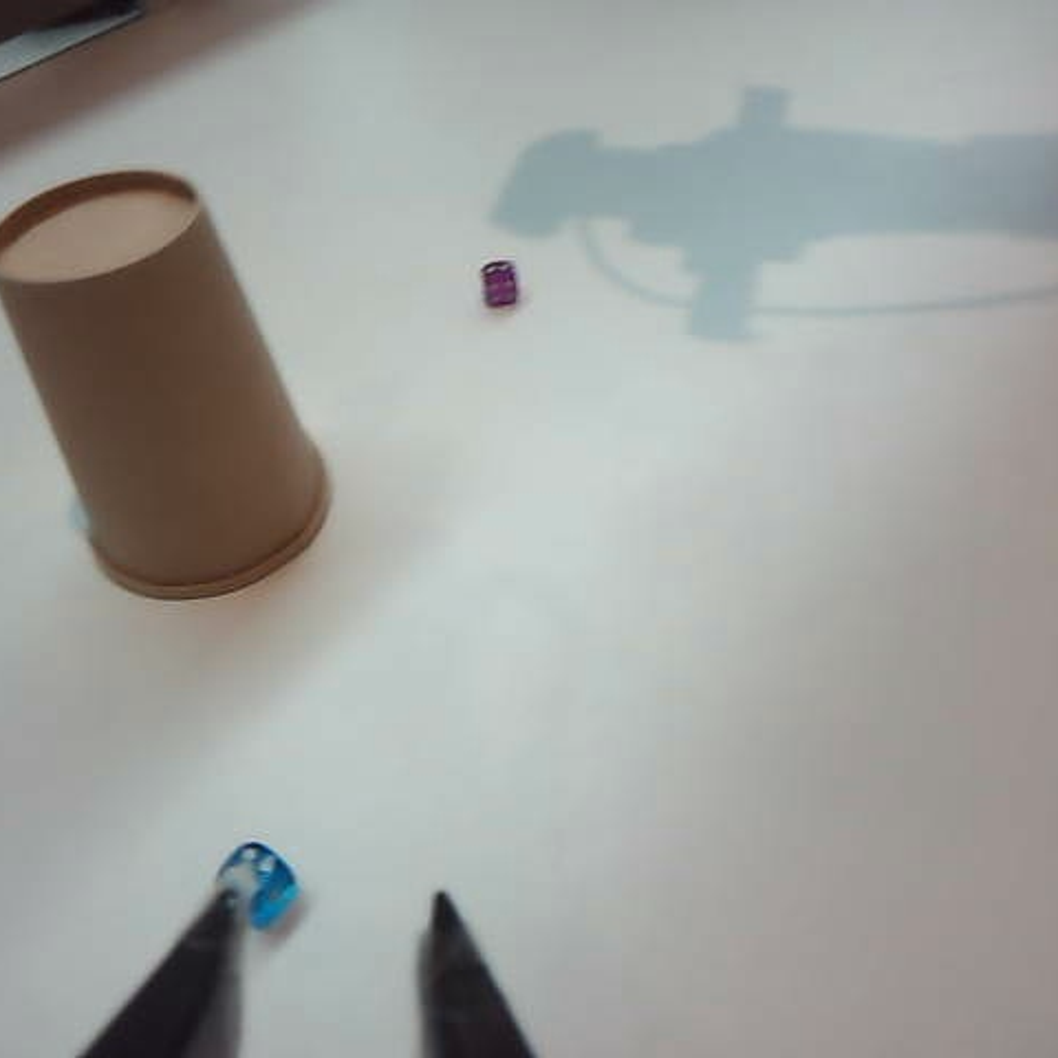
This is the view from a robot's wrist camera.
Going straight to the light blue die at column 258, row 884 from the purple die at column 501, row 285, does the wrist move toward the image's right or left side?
Left
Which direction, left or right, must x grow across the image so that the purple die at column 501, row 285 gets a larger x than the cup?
Right
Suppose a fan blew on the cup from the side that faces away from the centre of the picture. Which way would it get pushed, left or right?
Right
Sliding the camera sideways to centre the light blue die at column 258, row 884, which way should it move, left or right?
Left
